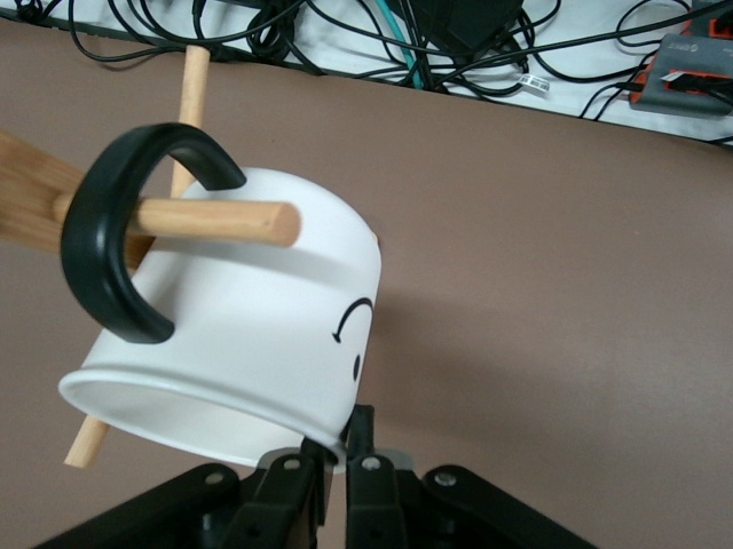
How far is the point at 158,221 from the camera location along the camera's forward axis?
0.112 metres

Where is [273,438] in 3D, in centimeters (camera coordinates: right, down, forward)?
(-4.0, 6.6, 18.4)

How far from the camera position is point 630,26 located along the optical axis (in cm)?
47.7

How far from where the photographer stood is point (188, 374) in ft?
0.383

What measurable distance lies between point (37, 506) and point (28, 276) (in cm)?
21.9

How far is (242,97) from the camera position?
469 mm

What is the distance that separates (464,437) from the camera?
41.5cm

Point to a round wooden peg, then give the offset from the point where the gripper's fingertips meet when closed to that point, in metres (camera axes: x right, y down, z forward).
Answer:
[218,221], offset (-0.027, -0.076, -0.056)

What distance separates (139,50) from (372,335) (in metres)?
0.396

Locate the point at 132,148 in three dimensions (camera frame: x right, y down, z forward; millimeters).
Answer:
(-59, -33, 110)

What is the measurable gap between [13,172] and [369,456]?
11.3cm

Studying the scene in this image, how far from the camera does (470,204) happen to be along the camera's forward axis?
448 millimetres

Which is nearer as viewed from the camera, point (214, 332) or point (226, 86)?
point (214, 332)

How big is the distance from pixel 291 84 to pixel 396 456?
43.5cm

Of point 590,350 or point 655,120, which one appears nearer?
point 590,350

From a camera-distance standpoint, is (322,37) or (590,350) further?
(322,37)

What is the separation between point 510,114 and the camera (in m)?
0.461

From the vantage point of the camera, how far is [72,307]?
1.435ft
